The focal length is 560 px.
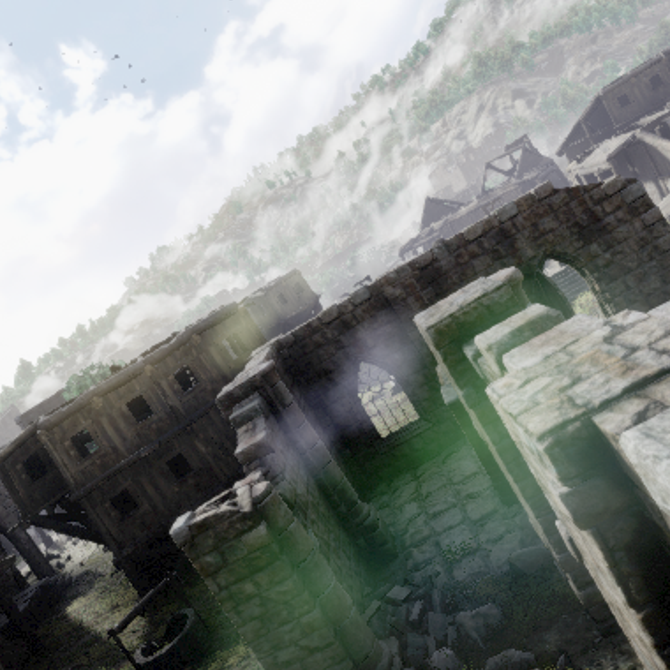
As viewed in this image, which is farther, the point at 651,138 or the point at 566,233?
the point at 651,138

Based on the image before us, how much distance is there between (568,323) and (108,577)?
90.5 feet

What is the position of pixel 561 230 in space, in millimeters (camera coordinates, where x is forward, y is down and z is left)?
(18052, -3220, -6970)

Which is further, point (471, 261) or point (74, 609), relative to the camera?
point (74, 609)

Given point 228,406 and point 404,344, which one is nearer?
point 228,406

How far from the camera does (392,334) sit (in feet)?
61.0

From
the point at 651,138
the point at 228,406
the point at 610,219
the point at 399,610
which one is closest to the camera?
the point at 399,610

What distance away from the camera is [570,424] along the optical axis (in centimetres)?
354

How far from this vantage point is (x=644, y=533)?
3.64 metres

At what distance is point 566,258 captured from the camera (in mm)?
18189

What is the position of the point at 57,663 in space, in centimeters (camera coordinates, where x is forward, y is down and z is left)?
(1883, 1146, 969)

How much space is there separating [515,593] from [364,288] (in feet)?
32.9

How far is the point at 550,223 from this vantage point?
18020 millimetres

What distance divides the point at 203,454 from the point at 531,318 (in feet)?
59.8

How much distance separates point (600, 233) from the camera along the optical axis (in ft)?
59.3

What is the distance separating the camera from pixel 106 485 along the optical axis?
20611 millimetres

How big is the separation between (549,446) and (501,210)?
15.5 meters

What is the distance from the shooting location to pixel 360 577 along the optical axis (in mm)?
13157

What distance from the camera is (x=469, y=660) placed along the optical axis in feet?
32.1

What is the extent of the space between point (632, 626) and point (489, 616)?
6881 millimetres

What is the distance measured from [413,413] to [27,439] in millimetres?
18090

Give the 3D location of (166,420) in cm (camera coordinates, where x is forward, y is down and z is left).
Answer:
(2166, 338, 664)

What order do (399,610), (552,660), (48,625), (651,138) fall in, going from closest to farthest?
(552,660)
(399,610)
(48,625)
(651,138)
